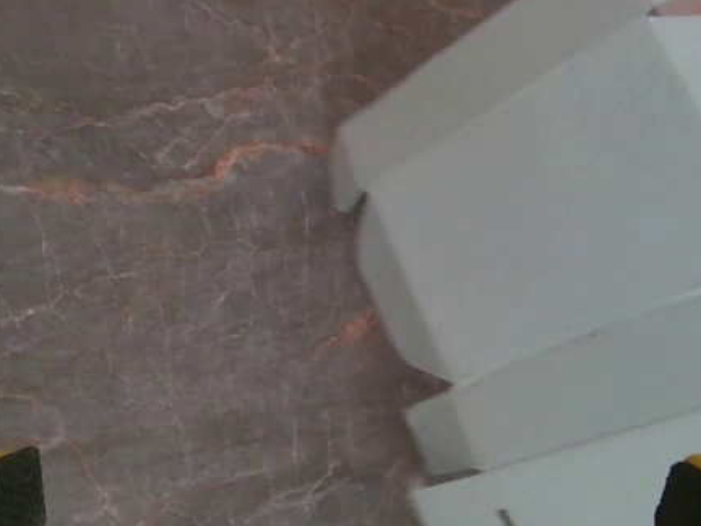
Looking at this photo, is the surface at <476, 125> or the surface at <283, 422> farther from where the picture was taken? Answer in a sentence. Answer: Between the surface at <476, 125> and the surface at <283, 422>, the one lying at greater depth is the surface at <283, 422>.
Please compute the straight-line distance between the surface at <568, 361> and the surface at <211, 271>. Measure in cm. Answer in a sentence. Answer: As the crow flies, the surface at <568, 361> to the surface at <211, 271> is 16.6 centimetres.
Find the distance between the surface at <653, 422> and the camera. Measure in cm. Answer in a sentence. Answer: The range from the camera to the surface at <653, 422> is 26.0 centimetres.
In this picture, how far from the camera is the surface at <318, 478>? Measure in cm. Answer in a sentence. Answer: Seen from the camera, the surface at <318, 478> lies at a depth of 33.5 centimetres.
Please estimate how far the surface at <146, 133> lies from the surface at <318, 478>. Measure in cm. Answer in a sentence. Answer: A straight line from the surface at <146, 133> to the surface at <318, 478> would be 19.3 centimetres long.
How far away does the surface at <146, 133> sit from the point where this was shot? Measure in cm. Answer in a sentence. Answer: Relative to the camera, the surface at <146, 133> sits at a depth of 28.4 centimetres.
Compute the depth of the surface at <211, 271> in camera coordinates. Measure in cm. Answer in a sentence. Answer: From the lens, the surface at <211, 271> is about 30.2 centimetres away.
